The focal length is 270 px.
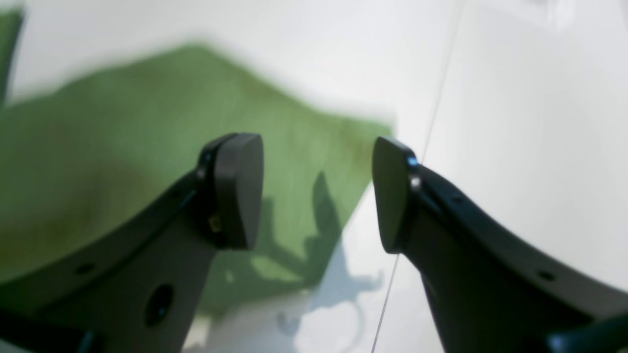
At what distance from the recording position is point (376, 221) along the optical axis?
0.217 m

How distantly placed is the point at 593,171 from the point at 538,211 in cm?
7.8

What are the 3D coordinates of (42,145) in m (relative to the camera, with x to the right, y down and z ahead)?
(-0.187, -0.021, 0.182)

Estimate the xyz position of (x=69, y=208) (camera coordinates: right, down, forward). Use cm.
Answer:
(-16.9, 2.2, 18.3)

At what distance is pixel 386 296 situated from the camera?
215 mm

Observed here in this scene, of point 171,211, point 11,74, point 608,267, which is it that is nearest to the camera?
point 171,211

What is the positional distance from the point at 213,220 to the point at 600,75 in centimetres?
39.0

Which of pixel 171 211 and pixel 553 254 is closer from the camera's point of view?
pixel 171 211

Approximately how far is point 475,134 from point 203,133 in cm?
22.8

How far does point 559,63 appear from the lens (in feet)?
0.853

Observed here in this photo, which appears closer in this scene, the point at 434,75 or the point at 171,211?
the point at 171,211

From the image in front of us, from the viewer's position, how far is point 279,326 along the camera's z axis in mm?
200

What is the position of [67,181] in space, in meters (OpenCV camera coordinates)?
(-0.171, 0.003, 0.184)

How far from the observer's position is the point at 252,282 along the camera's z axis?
19.9cm

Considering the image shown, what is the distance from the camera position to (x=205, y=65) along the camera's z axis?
0.671 feet

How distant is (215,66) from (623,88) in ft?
1.323

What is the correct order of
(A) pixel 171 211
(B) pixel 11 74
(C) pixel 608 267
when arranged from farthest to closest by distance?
(C) pixel 608 267, (B) pixel 11 74, (A) pixel 171 211

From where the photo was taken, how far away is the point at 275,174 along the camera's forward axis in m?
0.207

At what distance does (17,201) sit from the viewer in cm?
17.7

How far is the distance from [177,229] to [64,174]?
0.179m

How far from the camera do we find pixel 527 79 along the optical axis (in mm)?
252

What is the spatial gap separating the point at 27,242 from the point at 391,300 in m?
0.263
